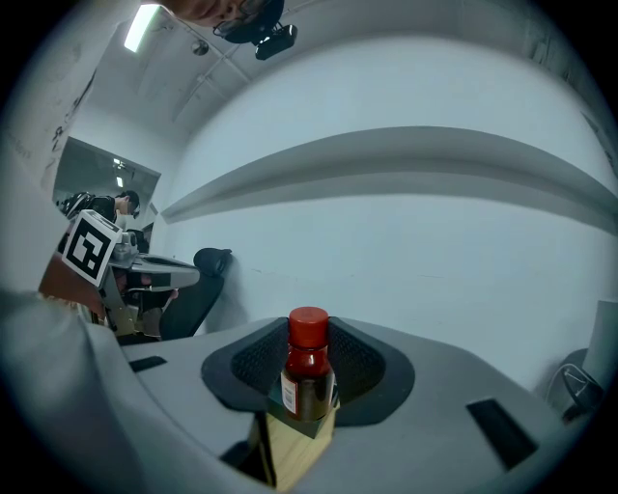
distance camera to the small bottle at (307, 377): 9 cm
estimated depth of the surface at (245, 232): 79 cm
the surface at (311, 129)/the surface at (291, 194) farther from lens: the surface at (291, 194)
